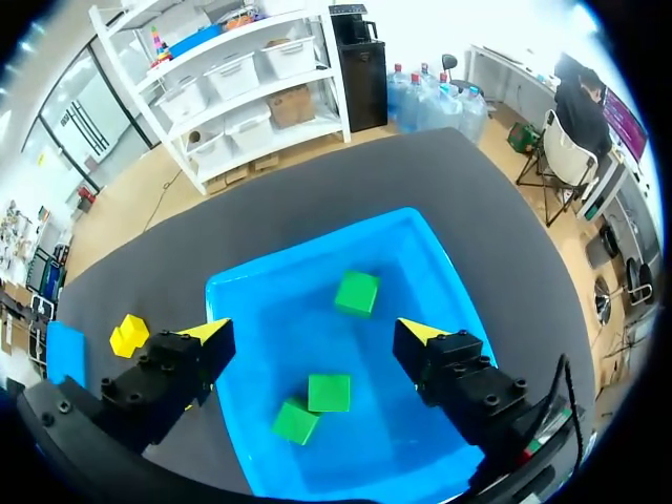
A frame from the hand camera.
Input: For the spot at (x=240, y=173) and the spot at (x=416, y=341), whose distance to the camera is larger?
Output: The spot at (x=240, y=173) is further.
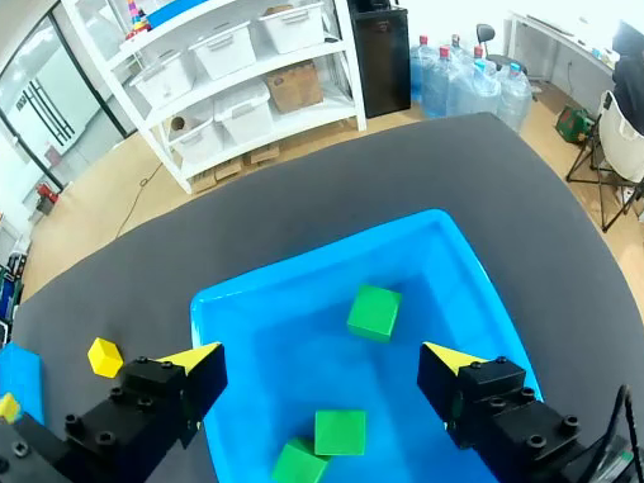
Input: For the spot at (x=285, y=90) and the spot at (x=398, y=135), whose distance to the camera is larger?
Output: The spot at (x=285, y=90) is further.
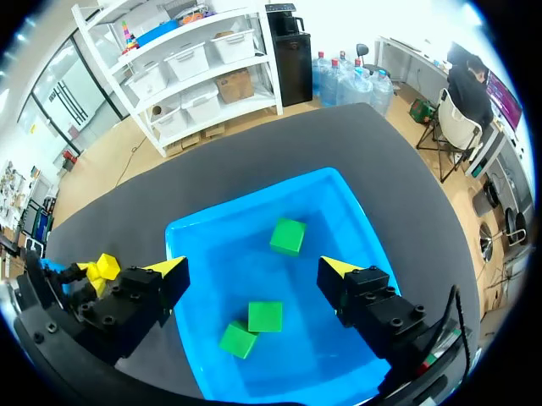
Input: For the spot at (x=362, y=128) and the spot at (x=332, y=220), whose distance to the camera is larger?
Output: The spot at (x=362, y=128) is further.
